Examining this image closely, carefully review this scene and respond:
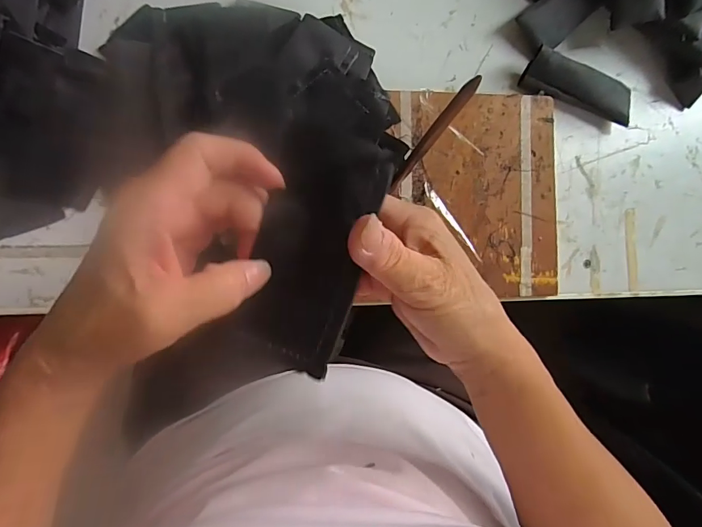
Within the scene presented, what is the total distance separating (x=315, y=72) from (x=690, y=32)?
13.02 inches

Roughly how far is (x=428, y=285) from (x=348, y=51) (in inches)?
9.04

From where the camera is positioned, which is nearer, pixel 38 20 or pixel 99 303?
pixel 99 303

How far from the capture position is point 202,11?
1.144 ft

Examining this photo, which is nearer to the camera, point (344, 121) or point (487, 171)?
point (344, 121)

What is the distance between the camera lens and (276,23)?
34.2cm

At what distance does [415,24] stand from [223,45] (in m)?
0.167

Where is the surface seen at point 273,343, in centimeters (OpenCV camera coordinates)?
(-3.7, 3.7, 22.1)

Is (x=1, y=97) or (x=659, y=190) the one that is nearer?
(x=1, y=97)

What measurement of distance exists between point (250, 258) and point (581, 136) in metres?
0.332

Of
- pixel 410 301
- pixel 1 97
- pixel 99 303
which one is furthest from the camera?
pixel 1 97

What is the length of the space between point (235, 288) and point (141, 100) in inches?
9.18

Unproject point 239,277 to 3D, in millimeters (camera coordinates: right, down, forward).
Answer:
(-48, 5, 197)

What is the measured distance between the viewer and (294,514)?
240 millimetres

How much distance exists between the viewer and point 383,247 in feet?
0.654

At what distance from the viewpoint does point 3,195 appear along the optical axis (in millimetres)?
343

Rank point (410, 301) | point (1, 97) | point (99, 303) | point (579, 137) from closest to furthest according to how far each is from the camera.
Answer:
1. point (99, 303)
2. point (410, 301)
3. point (1, 97)
4. point (579, 137)

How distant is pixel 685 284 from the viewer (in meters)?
0.396

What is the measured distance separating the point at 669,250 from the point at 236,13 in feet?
1.452

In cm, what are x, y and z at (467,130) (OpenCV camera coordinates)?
(10.2, -11.6, 36.2)

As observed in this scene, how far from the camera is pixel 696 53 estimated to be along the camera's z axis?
1.150 ft

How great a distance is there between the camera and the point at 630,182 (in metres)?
0.388

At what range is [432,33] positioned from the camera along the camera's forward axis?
0.371 meters
